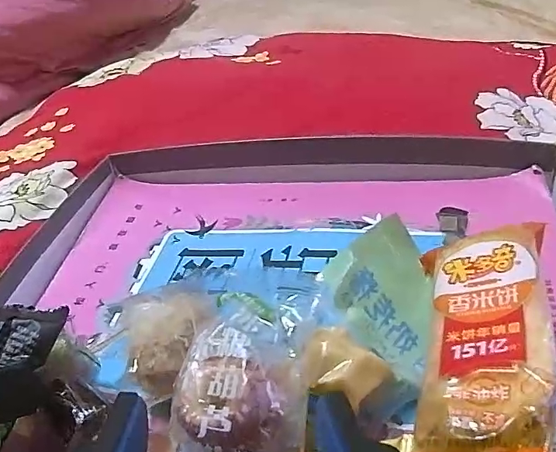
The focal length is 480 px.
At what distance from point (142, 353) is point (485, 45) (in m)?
0.545

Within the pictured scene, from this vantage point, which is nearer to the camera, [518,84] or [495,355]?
[495,355]

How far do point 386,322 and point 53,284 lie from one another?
0.192 metres

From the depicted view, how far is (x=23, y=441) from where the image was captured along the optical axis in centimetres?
15.0

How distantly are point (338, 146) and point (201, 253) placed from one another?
0.106 meters

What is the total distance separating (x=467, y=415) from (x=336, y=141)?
207 millimetres

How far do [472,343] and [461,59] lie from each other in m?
0.435

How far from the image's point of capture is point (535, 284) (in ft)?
0.430

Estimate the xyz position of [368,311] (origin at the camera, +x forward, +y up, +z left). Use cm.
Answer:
(16.9, -3.0, -3.3)

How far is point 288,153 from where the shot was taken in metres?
0.300

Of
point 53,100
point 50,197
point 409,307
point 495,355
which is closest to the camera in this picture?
point 495,355

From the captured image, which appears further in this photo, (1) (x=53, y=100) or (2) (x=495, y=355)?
(1) (x=53, y=100)

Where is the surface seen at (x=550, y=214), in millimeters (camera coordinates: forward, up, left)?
(233, 10, -151)

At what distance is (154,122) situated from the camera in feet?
1.409

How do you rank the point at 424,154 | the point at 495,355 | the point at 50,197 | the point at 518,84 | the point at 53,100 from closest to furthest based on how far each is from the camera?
1. the point at 495,355
2. the point at 424,154
3. the point at 50,197
4. the point at 518,84
5. the point at 53,100

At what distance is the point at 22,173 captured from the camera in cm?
38.0

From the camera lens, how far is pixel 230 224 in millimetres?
280

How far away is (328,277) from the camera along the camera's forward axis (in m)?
0.173

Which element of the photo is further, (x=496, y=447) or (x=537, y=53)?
(x=537, y=53)

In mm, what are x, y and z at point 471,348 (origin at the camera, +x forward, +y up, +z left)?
(123, -33, -55)

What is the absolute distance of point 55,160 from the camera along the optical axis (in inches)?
15.45

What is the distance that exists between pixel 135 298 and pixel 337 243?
109mm

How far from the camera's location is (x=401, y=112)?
14.91 inches
